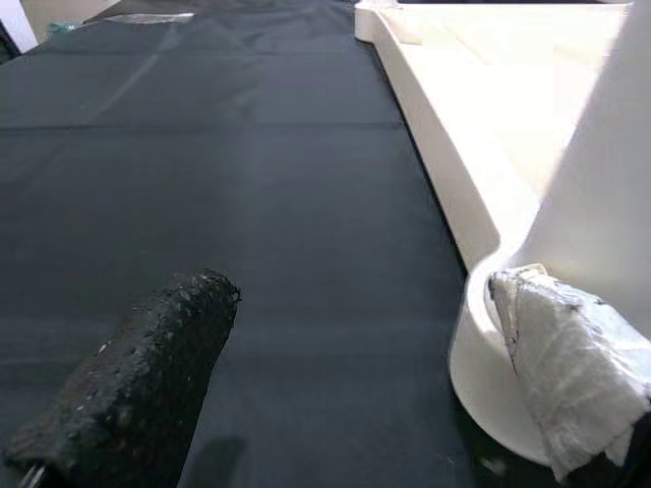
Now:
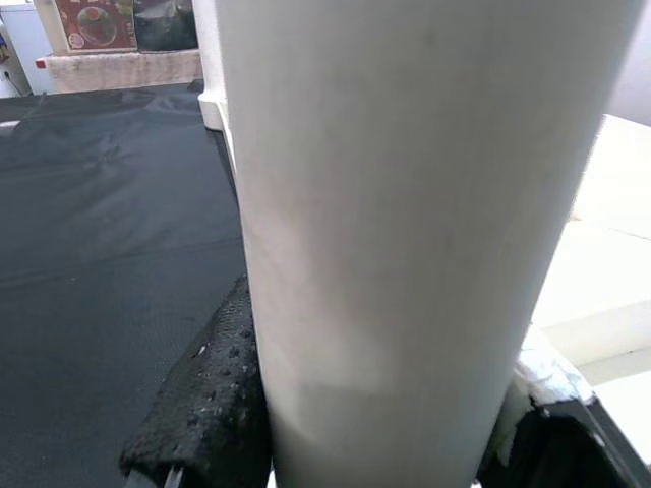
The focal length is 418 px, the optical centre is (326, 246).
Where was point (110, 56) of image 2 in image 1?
out of view
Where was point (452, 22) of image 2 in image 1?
out of view
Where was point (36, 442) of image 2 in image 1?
[226, 246]
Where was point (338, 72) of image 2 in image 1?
out of view
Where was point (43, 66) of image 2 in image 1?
out of view
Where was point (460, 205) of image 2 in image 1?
out of view
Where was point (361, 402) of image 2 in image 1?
out of view
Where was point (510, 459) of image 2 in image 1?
on the gripper
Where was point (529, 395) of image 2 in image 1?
out of view
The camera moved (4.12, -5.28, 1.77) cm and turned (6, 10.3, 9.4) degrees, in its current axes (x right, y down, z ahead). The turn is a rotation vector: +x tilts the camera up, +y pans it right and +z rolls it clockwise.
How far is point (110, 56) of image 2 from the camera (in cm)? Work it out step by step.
Match in image 1: out of view, so can't triangulate
Depth ≈ 122.6 cm
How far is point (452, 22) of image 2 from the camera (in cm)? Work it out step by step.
Match in image 1: out of view, so can't triangulate
Depth ≈ 4.1 cm
